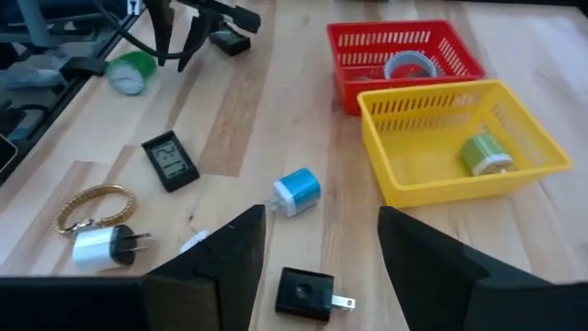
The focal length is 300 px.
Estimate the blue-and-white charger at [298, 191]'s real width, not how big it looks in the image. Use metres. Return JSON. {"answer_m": 0.048}
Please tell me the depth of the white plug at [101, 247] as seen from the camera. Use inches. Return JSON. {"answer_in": 9.0}
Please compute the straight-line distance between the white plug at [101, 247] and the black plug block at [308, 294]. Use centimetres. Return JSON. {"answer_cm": 16.3}
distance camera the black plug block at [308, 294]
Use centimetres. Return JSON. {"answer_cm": 20.5}
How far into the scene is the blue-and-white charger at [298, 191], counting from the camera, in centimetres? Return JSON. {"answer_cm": 25.7}
